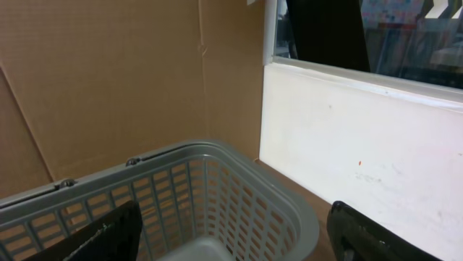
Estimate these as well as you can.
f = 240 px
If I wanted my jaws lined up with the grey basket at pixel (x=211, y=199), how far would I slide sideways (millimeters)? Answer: 46mm to the left.
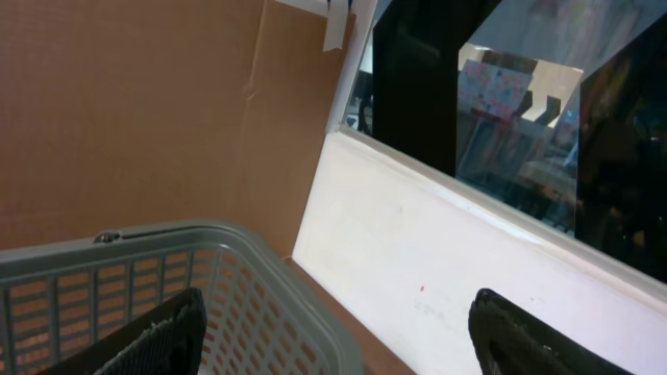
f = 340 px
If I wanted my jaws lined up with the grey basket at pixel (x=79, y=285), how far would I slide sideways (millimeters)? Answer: 279mm to the left.
